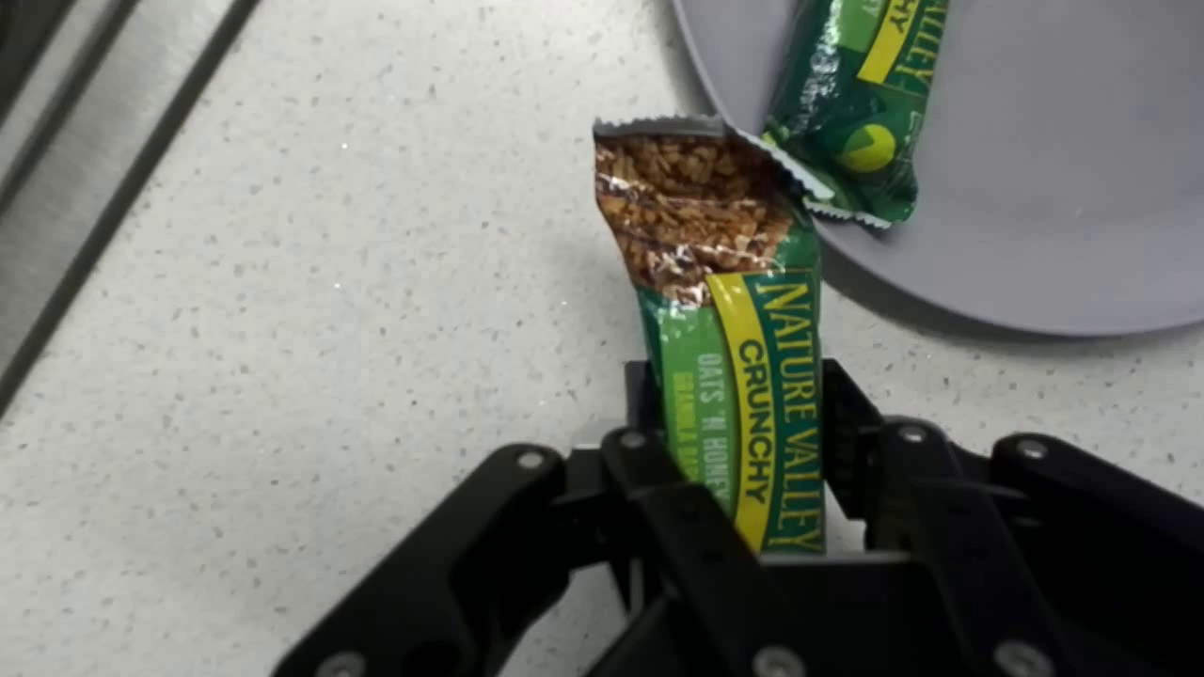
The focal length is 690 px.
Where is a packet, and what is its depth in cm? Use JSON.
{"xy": [854, 81], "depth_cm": 18.6}
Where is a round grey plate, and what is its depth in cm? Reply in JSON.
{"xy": [1047, 245], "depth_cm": 21.6}
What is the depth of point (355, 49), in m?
0.21
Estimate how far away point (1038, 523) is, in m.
0.12
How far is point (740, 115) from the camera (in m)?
0.20
